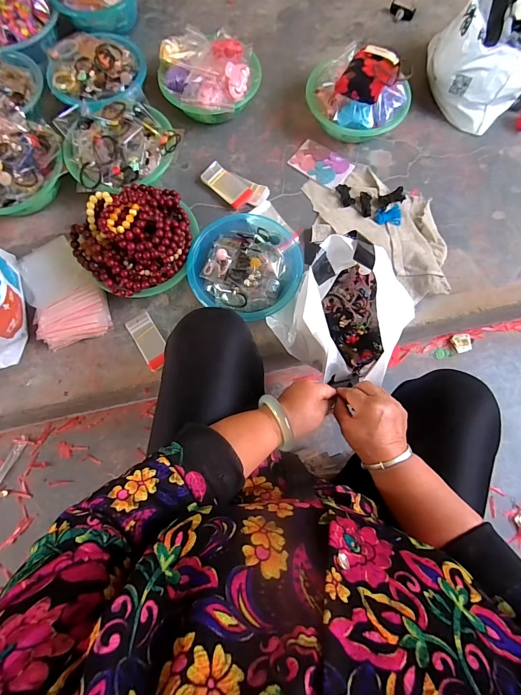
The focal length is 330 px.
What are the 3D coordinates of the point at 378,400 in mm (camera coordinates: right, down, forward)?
(145, 65, 401)

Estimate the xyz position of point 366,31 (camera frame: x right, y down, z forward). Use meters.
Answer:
(0.302, -0.901, 0.928)

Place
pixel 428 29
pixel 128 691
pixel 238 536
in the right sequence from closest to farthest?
pixel 128 691, pixel 238 536, pixel 428 29

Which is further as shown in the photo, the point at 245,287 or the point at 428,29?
the point at 428,29

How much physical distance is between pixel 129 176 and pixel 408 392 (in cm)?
70.0

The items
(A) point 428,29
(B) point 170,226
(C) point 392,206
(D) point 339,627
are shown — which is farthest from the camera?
(A) point 428,29

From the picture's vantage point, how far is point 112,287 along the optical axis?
24.66 inches

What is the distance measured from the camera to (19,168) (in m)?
0.68

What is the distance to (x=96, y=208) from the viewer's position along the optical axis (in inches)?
24.07

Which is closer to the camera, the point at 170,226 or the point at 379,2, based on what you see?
the point at 170,226

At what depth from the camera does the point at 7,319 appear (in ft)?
2.00

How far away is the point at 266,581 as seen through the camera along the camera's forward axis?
8.66 inches

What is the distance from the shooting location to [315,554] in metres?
0.24

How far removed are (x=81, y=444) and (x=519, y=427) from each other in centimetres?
111.3

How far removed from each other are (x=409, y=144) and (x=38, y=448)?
3.998ft

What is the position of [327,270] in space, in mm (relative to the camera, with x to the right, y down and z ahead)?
(105, -121, 512)

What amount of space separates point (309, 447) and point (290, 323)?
1.142ft

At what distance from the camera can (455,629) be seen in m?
0.20

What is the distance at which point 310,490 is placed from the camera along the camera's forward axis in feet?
1.24

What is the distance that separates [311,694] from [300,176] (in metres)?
0.86

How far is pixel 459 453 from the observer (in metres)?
0.44

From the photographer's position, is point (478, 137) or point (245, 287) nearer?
point (245, 287)

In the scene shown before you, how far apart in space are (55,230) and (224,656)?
864mm
